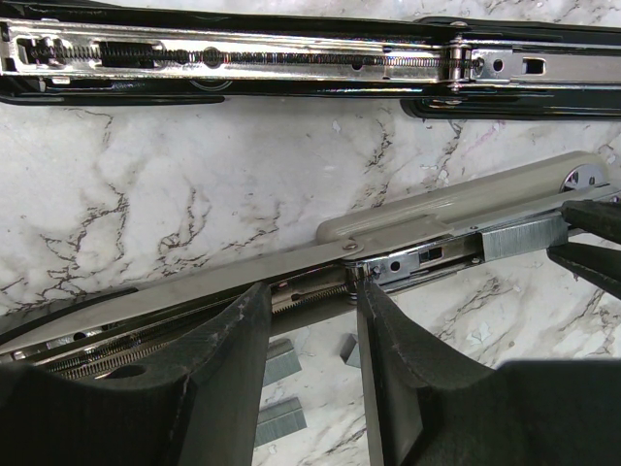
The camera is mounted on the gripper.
How far is point x=73, y=439 from where the picture was taken? Tell me briefly. Maybe 3.9 cm.
Compute the norm of the vector from point x=73, y=439 to point x=237, y=351. Tell me briefly. Around 5.2 cm, point to point.
What's farther from the viewpoint: point x=514, y=333 or point x=276, y=116? Answer in a sentence. Point x=514, y=333 sits farther back.
What depth does the camera see point x=237, y=351 at? Answer in a sentence. It's 9.1 cm away.
Say which is more distant from the camera: point x=329, y=356 or point x=410, y=286. Tell me briefly. Point x=329, y=356.
camera to point x=338, y=24 distance pls
Tell me briefly. 12.9 cm from the camera.
What is the direct line distance between point x=276, y=116 and point x=338, y=24? Answer in a sentence. They're about 4.1 cm apart.
